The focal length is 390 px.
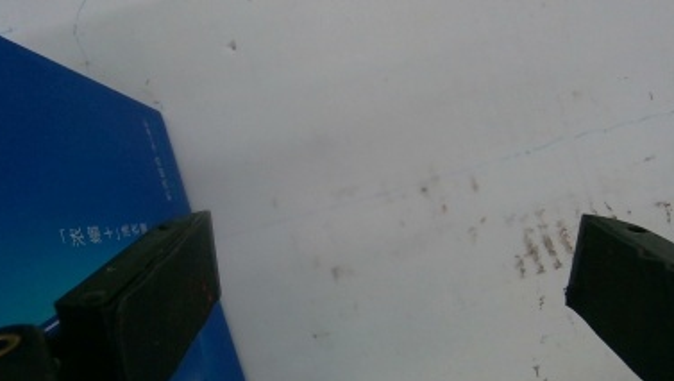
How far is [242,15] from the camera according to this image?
0.813ft

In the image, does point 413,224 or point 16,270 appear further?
point 413,224

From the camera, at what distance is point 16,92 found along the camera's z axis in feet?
0.441

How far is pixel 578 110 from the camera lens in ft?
0.784

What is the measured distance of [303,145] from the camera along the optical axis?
24.6 cm

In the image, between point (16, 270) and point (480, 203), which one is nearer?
point (16, 270)

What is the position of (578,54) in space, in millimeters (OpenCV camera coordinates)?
(152, -86, 239)

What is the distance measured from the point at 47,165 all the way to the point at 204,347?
119mm

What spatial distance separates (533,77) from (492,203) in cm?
8.3

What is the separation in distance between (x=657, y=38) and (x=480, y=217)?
15.8cm

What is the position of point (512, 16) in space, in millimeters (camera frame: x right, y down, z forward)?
(110, -109, 241)

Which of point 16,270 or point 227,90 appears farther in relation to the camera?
point 227,90

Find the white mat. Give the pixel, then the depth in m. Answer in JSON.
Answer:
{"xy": [403, 120], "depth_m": 0.244}

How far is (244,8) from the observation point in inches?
9.75

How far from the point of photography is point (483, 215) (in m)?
0.241

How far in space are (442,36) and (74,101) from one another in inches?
7.89

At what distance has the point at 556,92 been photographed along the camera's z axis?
240 millimetres

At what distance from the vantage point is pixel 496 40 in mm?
241
